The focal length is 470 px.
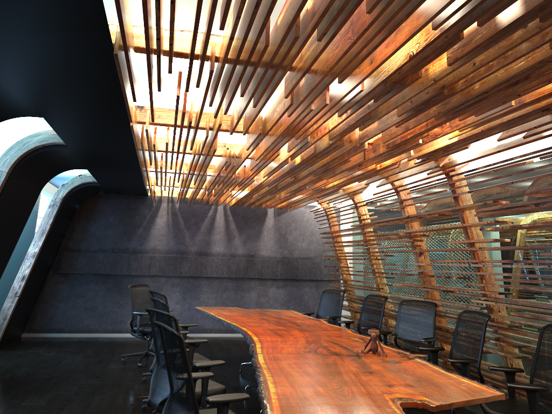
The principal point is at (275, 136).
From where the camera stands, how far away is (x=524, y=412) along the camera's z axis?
12.3 feet

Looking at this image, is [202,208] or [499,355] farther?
[202,208]

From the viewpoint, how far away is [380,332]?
631cm

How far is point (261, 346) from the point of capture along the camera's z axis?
4928mm

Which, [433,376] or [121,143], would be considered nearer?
[433,376]

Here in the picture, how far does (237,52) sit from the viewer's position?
2.91 metres

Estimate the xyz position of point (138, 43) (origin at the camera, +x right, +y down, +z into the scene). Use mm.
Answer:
(-960, -645, 3310)

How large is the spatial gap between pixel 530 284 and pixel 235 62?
5.15 metres

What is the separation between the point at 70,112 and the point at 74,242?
677cm

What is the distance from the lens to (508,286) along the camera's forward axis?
193 inches

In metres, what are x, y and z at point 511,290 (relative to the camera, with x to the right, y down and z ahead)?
(3.15, 2.06, 6.33)

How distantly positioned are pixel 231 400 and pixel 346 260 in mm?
7285

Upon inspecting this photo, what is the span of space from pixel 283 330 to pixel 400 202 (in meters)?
2.53

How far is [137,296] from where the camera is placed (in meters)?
8.06

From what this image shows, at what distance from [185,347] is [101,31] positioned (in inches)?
83.1

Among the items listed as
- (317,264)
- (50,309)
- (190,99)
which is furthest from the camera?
(317,264)

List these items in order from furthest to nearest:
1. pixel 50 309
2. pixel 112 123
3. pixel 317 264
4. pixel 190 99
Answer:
pixel 317 264 → pixel 50 309 → pixel 190 99 → pixel 112 123

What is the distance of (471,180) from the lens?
290 inches

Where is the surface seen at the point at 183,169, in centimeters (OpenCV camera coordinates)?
(-159, 57, 810)

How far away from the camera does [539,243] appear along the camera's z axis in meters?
5.93

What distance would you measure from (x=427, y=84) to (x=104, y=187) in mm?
8021

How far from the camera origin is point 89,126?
16.9ft
